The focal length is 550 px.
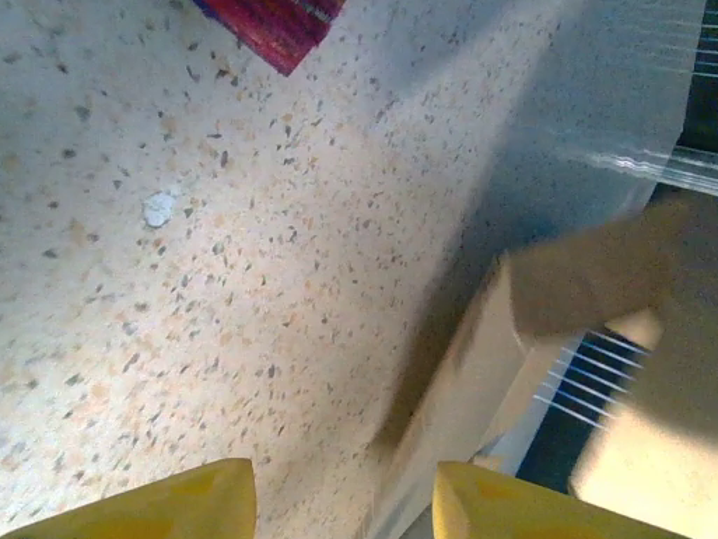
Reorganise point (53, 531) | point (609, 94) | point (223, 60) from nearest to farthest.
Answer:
1. point (53, 531)
2. point (223, 60)
3. point (609, 94)

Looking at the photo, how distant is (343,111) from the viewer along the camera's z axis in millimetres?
154

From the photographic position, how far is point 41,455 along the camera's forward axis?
11.2 centimetres

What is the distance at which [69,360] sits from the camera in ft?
0.362

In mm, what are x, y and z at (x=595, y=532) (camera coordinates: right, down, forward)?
(29, 33, 67)

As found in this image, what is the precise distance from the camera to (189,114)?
0.374 ft

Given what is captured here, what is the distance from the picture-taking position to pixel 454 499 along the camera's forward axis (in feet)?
0.251

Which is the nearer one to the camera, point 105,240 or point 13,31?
point 13,31

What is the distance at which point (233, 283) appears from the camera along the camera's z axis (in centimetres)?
14.2

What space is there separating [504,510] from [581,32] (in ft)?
0.921

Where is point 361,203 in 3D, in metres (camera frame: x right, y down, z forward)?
(0.001, -0.021, 0.179)

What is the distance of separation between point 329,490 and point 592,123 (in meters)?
0.286

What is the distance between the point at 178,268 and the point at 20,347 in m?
0.037

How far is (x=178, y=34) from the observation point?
0.105 metres

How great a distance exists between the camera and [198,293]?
133 millimetres

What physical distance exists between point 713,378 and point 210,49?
116 millimetres

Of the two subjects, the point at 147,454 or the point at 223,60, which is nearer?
the point at 223,60

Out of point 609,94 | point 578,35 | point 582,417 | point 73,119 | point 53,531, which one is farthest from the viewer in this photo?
point 582,417

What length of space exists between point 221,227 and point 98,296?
0.034 m

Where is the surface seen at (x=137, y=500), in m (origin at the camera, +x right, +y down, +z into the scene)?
(-0.030, 0.031, 0.071)

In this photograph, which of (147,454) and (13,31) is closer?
(13,31)

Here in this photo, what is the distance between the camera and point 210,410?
153 mm

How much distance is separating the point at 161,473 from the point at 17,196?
0.288ft
